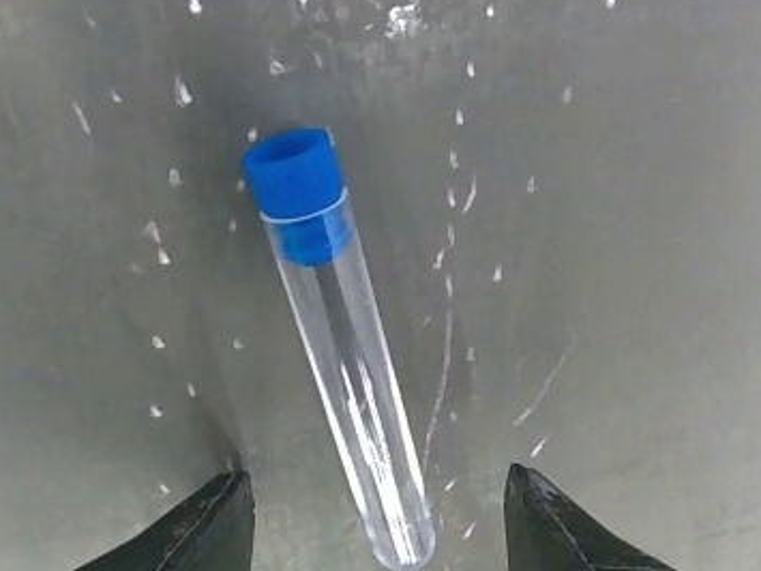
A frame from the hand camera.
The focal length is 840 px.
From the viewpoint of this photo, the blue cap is 12 cm away.
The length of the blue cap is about 2 cm.
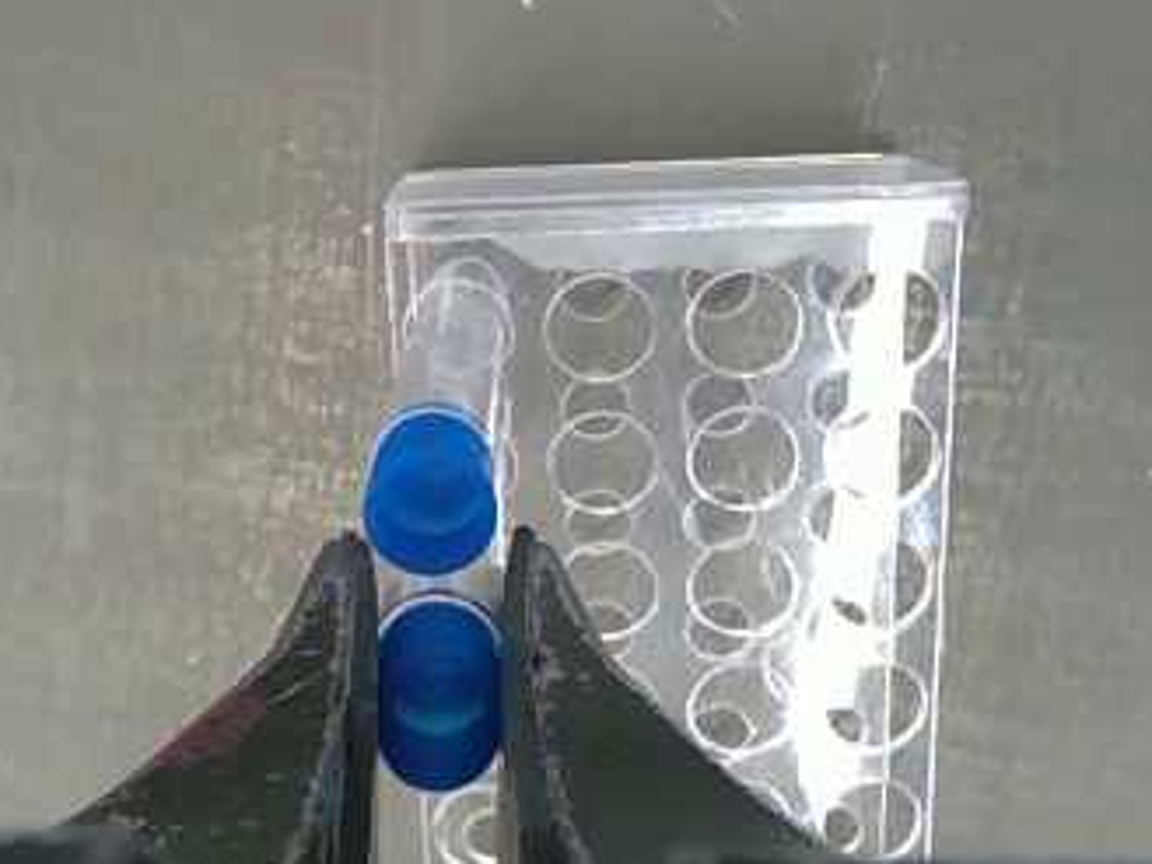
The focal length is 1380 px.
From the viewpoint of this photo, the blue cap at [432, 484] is 13 cm away.
